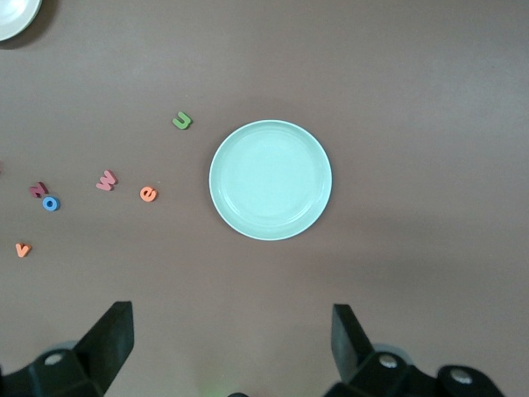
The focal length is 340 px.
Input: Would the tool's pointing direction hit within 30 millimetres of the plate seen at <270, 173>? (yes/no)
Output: No.
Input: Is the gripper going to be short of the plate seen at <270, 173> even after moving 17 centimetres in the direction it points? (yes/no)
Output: Yes.
